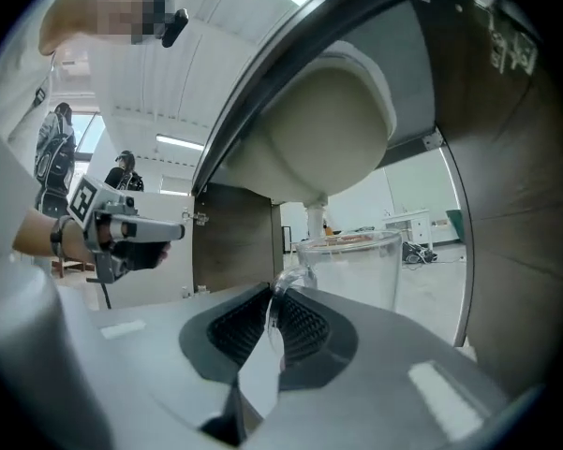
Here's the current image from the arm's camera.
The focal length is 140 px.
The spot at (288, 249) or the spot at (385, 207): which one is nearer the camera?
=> The spot at (385, 207).
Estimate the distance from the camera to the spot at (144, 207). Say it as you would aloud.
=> Thirty-six centimetres.
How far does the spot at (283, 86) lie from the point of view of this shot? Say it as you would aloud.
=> Thirteen centimetres.
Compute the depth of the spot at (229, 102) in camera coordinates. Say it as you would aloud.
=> Twenty centimetres.
